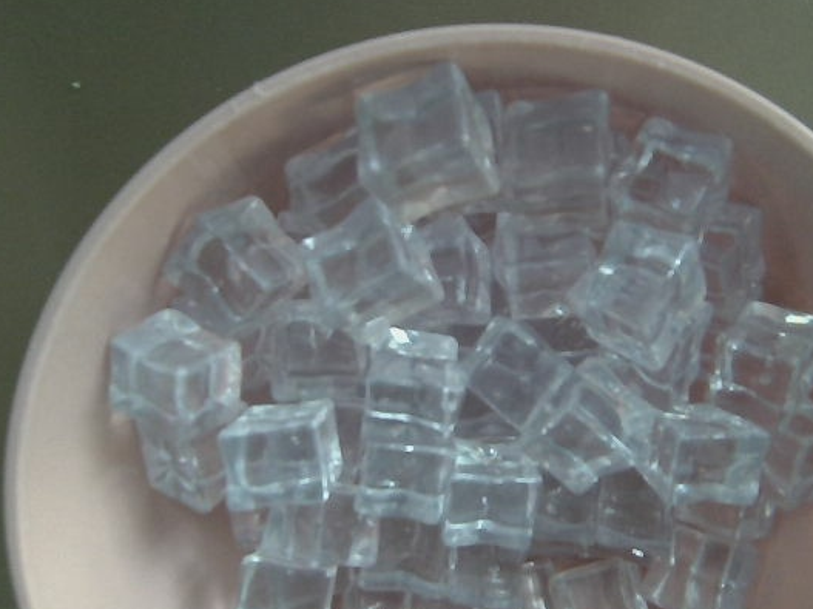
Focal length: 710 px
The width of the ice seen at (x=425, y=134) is 30 millimetres.
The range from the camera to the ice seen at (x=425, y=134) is 144 millimetres.
